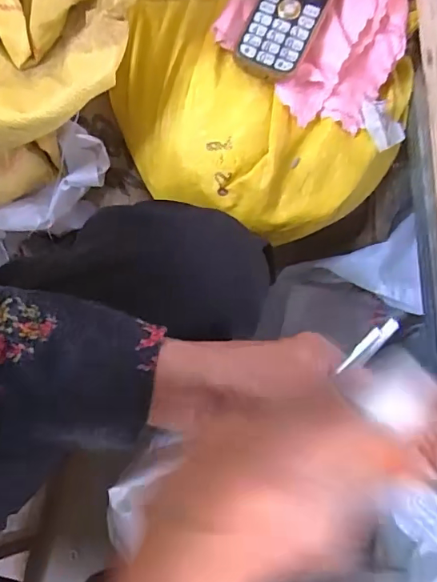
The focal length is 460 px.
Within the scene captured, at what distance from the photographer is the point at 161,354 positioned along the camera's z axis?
27.7 centimetres

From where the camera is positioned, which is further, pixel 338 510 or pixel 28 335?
pixel 28 335

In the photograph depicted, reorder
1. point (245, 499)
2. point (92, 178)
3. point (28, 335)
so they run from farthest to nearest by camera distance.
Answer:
point (92, 178) > point (28, 335) > point (245, 499)

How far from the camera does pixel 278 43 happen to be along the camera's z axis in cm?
41.3

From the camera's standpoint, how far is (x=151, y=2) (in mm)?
433

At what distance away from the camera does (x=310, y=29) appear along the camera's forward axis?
42.0cm

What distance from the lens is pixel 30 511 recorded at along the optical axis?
66.7 cm

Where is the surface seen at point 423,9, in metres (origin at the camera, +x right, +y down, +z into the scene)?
(0.169, -0.241, 0.428)

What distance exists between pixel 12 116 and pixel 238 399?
27.2cm

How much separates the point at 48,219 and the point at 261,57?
27.7 cm

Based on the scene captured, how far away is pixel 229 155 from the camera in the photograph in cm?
42.4

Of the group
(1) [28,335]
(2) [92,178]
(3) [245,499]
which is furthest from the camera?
(2) [92,178]

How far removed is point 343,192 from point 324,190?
0.019 metres

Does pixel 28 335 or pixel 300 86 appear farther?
pixel 300 86

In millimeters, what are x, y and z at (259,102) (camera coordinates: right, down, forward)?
(33, -171, 429)

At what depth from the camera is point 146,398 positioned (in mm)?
286

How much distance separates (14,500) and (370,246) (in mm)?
440

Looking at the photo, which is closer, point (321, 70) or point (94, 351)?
point (94, 351)

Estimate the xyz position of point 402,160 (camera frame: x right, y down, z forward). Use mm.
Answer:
(184, -137, 521)

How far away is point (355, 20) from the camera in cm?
43.4

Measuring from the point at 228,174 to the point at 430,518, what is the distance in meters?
0.338

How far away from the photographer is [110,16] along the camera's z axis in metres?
0.348
